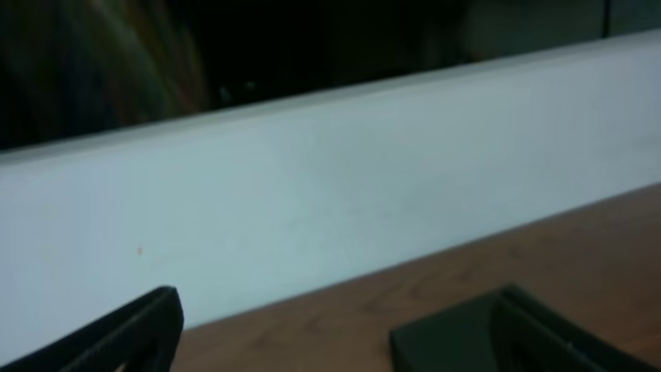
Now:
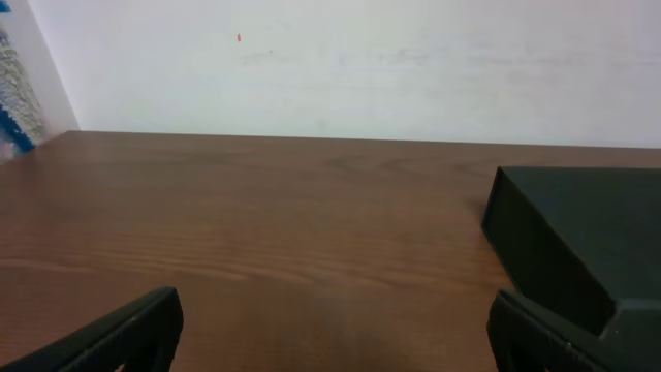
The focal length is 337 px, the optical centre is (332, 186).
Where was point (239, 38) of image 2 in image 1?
[140, 251]
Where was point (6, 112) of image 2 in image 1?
out of view
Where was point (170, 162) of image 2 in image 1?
out of view
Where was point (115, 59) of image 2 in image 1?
[11, 306]
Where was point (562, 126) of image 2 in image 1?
[436, 236]
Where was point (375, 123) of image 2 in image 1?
[289, 282]
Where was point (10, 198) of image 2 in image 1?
out of view
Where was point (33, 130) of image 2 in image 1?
out of view
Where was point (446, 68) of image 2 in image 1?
[333, 224]
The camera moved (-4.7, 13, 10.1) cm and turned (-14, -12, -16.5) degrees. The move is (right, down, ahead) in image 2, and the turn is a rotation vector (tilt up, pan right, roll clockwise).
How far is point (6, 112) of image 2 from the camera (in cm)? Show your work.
Same point in image 1: out of view, so can't triangulate
Depth ≈ 54.6 cm
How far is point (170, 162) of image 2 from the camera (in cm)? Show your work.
Same point in image 1: out of view, so can't triangulate
Depth ≈ 53.0 cm
